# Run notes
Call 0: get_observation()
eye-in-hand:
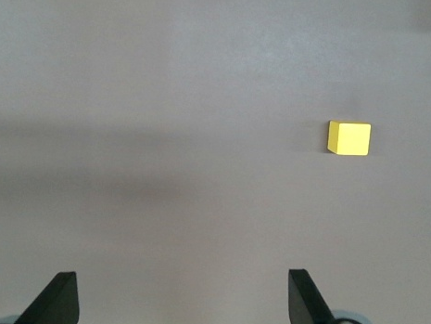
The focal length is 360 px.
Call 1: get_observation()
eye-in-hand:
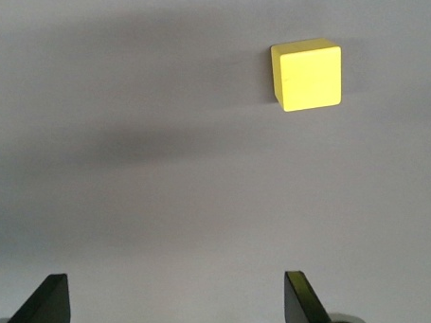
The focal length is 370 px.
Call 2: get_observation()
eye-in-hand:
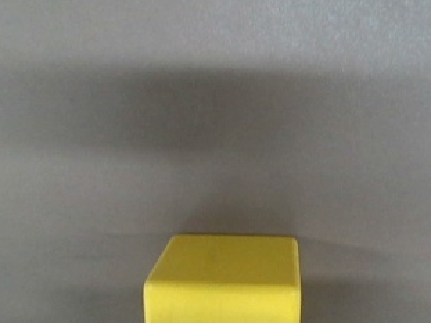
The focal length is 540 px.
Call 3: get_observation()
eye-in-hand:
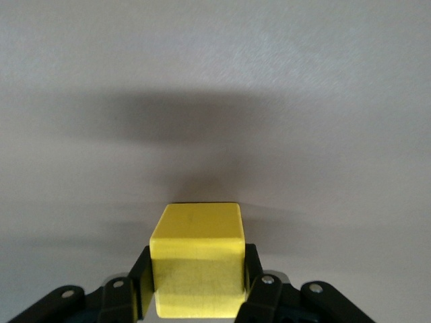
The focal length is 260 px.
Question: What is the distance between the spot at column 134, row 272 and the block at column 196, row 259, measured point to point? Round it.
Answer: 3 centimetres

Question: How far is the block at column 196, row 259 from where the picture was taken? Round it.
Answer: 14 centimetres

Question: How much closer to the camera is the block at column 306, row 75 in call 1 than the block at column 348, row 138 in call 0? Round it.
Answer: 26 centimetres

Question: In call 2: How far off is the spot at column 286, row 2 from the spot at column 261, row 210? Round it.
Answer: 8 centimetres

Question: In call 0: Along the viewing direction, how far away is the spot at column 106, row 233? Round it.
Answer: 64 centimetres

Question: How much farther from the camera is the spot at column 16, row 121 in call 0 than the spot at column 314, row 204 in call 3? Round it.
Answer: 42 centimetres

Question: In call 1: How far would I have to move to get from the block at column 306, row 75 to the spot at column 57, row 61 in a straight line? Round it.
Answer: 23 centimetres

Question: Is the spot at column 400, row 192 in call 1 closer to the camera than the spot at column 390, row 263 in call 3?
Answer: no

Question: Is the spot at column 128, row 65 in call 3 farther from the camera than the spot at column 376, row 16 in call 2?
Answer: no

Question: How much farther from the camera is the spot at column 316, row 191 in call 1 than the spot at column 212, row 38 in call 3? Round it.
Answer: 26 centimetres

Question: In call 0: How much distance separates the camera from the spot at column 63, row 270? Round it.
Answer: 66 centimetres

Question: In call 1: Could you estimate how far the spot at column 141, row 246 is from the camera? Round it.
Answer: 44 centimetres

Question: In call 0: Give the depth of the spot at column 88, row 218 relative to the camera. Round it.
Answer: 64 centimetres

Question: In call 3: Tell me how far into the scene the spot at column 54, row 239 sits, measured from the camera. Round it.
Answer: 19 centimetres

